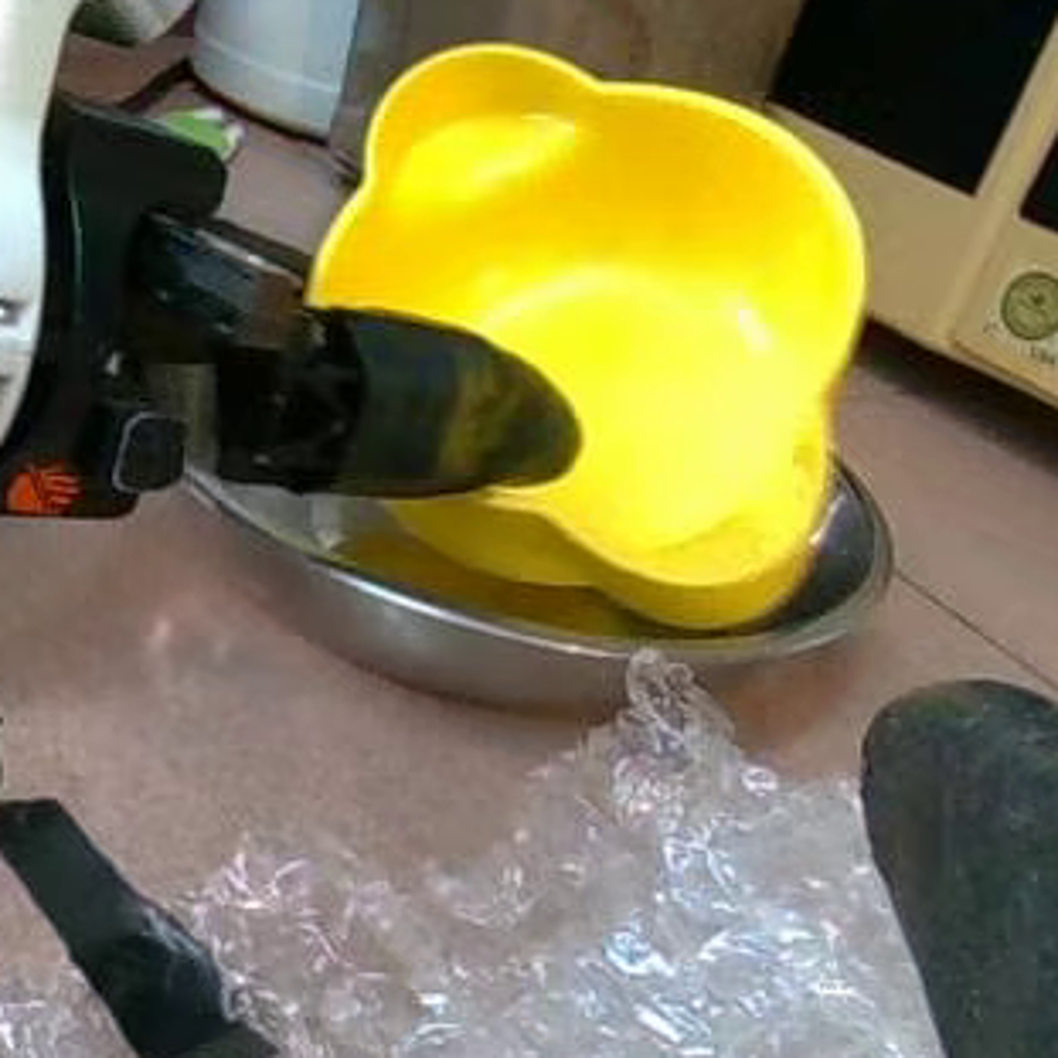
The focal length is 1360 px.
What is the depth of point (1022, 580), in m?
0.358
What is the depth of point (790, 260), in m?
0.272
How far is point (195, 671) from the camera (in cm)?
25.2
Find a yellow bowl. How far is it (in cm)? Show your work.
Pixel: (641, 239)
Edge pixels: (322, 259), (827, 399)
Span in pixels = sqrt((827 - 322)**2 + (399 - 259)**2) = 524 px
Physical span ~ 10.3 cm
Distance from the camera = focal length * physical span / span in pixels = 1360 * 10.3 / 524 = 26.7 cm
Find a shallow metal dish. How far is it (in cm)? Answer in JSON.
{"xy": [450, 648], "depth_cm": 24.2}
